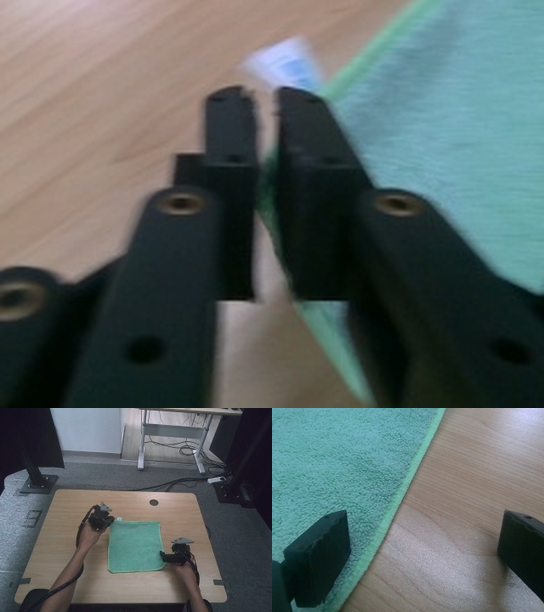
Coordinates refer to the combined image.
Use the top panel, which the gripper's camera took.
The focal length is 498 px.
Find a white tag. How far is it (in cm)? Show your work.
Location: (286, 69)
Opposite edges: (264, 80), (313, 60)
Span in pixels = sqrt((313 - 264)^2 + (80 - 60)^2) = 53 px
Actual span: about 2.5 cm
Depth = focal length * actual span / span in pixels = 498 * 2.5 / 53 = 23.5 cm
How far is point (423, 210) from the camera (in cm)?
7.5
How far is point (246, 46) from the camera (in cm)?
23.3
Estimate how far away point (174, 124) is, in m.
0.216
